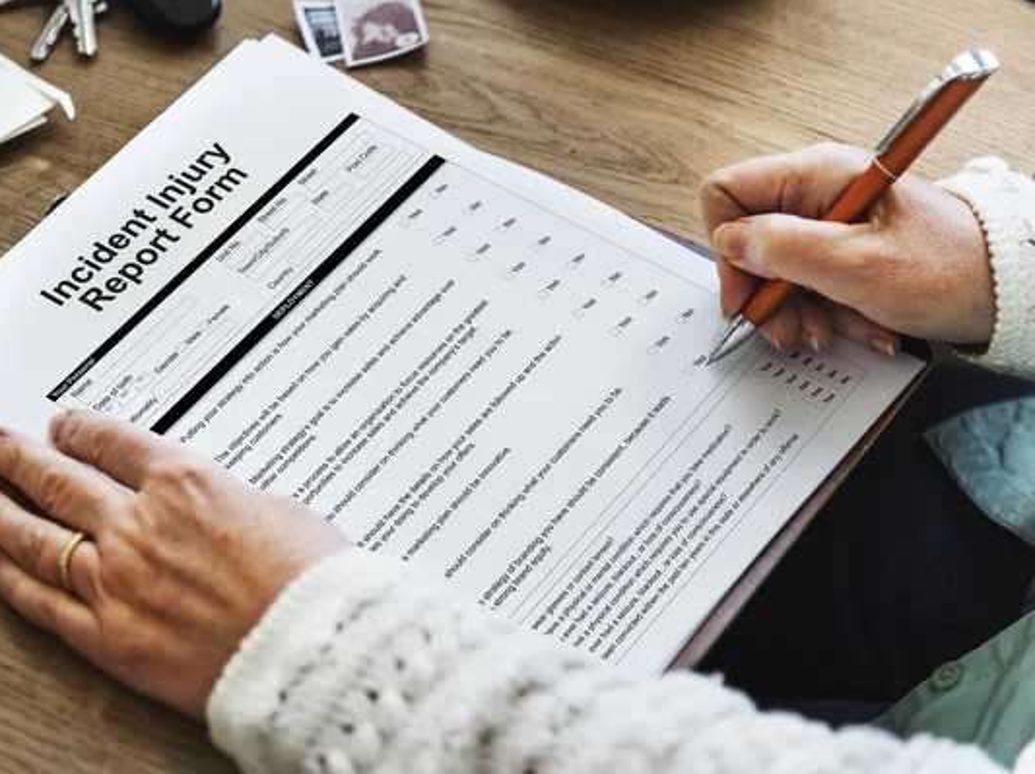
Please estimate the real-world length of the pen clip, taking its longest visible dimension.
1: 1.8in 2: 1.3in

1

What is the real-world size of the white paper form at pixel (416, 357) at its longest?
1: 3.5in 2: 10.8in 3: 6.2in

2

length the orange pen at pixel (874, 177) please
1: 5.2in 2: 9.6in

1

How far is the orange pen at pixel (874, 177) from where the picture was taken?
1: 10.6in 2: 22.1in 3: 15.3in 4: 31.9in

2

dist the white paper form at pixel (416, 357) to the orange pen at pixel (874, 177)?
1: 9.2in 2: 6.4in

2

